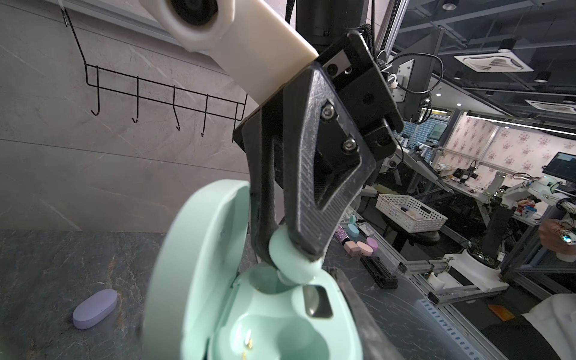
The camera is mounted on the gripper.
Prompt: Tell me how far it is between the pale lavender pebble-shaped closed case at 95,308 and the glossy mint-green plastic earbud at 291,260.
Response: around 473 mm

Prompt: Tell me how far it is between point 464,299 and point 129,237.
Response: around 1030 mm

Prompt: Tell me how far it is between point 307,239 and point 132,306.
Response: around 492 mm

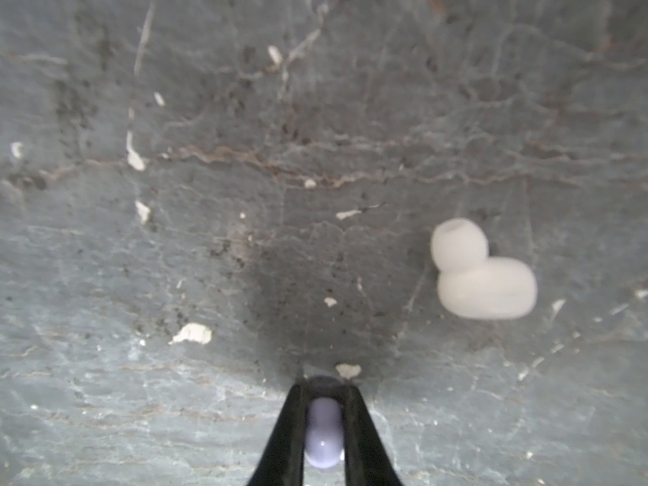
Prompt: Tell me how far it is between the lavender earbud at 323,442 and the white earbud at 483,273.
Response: around 68 mm

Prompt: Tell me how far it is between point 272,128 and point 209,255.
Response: around 37 mm

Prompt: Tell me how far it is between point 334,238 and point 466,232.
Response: around 32 mm

